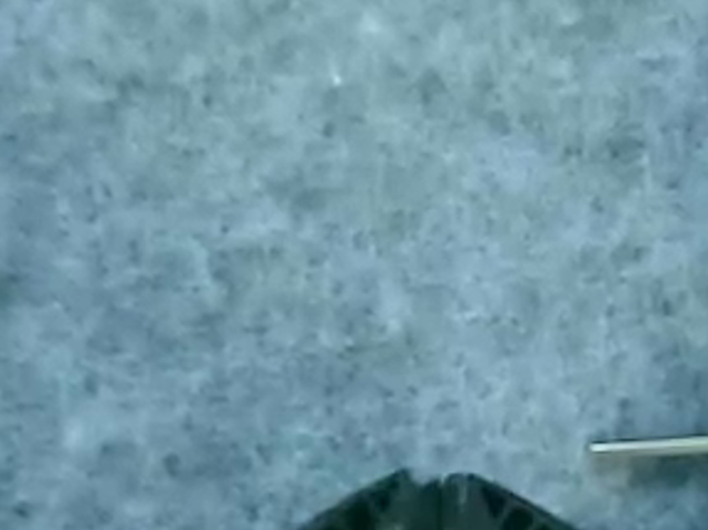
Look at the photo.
How far do you reckon the spot at pixel x=82, y=205 is from the spot at pixel x=699, y=141 in meters? Format: JSON Answer: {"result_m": 0.068}
please estimate depth for the spot at pixel x=240, y=166
[meters] Format: JSON Answer: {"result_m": 0.126}
How far does the camera sit from the spot at pixel x=699, y=141 in meters? Format: JSON Answer: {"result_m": 0.115}
Distance of the spot at pixel x=536, y=489 from the lens in meters? Format: JSON Answer: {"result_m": 0.119}
Give me the range from the camera to the spot at pixel x=415, y=319. [meters] Format: JSON Answer: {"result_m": 0.122}
For this image, determine the depth of the spot at pixel x=82, y=205. [meters] Format: JSON Answer: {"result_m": 0.129}
